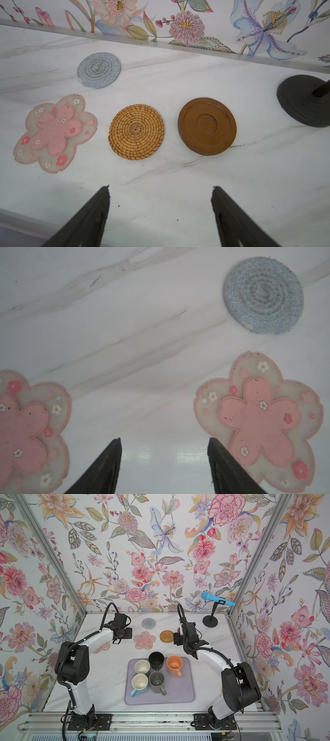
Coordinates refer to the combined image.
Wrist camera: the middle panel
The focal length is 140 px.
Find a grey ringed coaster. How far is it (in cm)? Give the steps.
Position in the image: (263, 295)
Endpoints: (222, 293), (303, 296)
Size in the image = √((303 − 222)² + (296 − 293)²) = 81 px
True size ≈ 11.2 cm
Distance from the camera = focal length × true size ÷ size in the image = 140 × 11.2 ÷ 81 = 19.4 cm
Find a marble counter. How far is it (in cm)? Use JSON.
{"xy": [119, 333], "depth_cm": 18.8}
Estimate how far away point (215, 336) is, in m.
0.19
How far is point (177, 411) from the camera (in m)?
0.17
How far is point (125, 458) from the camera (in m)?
0.17
